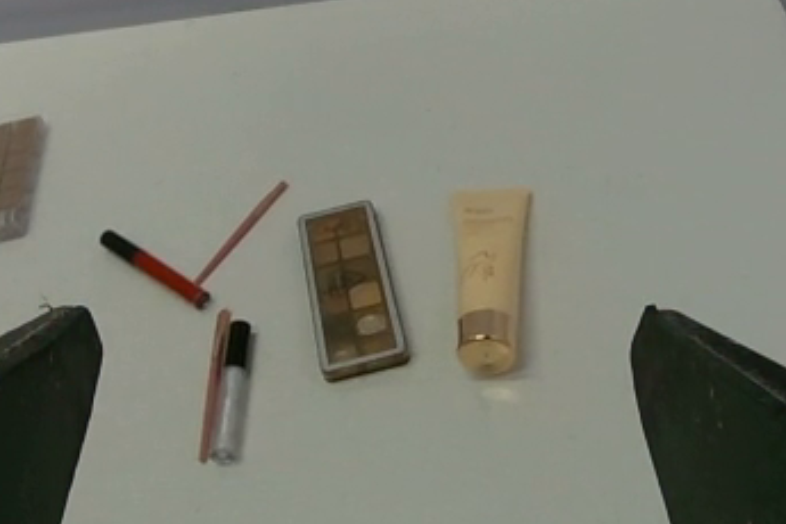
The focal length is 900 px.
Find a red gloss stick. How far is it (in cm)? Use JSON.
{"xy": [126, 249], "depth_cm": 61.4}
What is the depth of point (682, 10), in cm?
69.7
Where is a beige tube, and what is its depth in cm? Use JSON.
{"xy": [490, 219], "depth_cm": 56.5}
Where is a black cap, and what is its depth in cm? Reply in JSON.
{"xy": [238, 345], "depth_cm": 54.1}
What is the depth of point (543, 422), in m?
0.480
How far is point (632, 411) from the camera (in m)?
0.475
